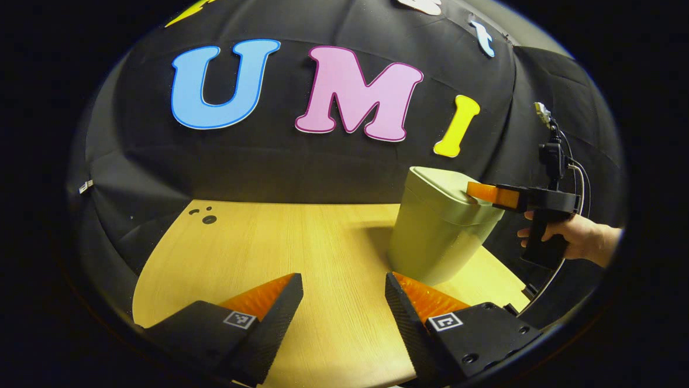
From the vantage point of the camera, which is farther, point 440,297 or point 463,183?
point 463,183

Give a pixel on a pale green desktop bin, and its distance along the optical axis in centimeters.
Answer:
[441,228], 30.7 centimeters

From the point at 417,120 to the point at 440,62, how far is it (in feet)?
0.871

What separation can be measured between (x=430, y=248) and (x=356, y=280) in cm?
20.1

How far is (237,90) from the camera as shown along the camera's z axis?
35.7 cm

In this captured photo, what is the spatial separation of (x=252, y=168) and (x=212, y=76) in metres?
0.355

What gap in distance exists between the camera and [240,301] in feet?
0.287

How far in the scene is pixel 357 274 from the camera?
43.4 centimetres

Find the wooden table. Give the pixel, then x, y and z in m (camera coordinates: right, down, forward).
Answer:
(271, 246), at (-0.205, 0.169, 0.482)

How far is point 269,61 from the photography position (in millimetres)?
337

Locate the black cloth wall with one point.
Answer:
(319, 170)

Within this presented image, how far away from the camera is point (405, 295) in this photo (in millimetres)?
103

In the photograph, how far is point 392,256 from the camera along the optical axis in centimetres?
48.2

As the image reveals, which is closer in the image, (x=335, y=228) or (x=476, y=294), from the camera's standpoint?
(x=476, y=294)

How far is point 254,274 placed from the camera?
376 mm

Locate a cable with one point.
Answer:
(582,192)

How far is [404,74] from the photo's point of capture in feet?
1.386

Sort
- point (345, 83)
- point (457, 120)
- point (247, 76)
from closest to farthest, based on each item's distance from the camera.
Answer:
point (247, 76) < point (345, 83) < point (457, 120)

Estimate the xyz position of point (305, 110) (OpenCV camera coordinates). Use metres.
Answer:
(-0.107, -0.261, 0.464)

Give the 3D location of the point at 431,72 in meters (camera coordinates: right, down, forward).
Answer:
(0.279, -0.434, 0.426)

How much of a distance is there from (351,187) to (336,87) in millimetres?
387
